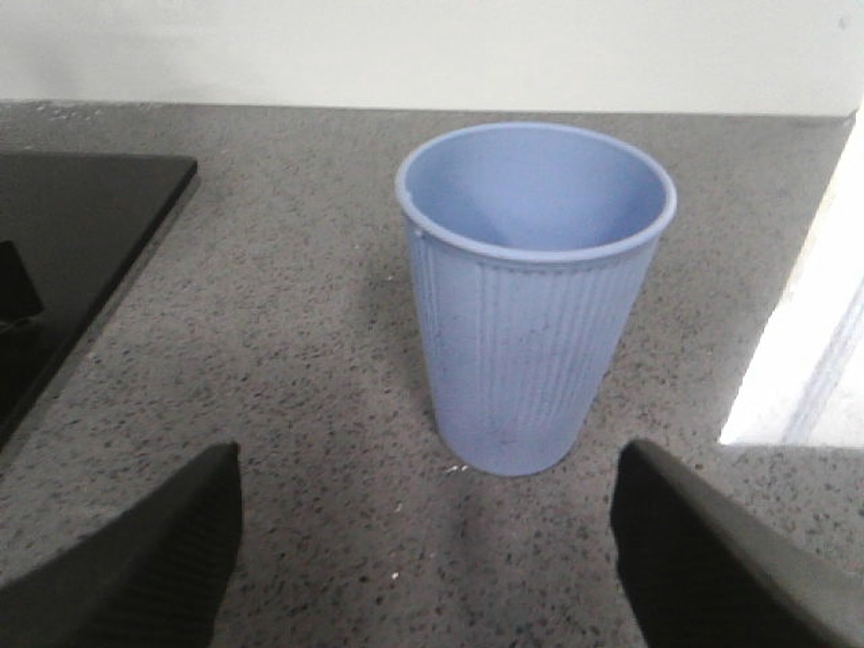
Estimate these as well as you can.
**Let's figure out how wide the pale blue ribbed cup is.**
7.1 cm

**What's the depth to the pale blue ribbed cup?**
24.2 cm

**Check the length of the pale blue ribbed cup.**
11.5 cm

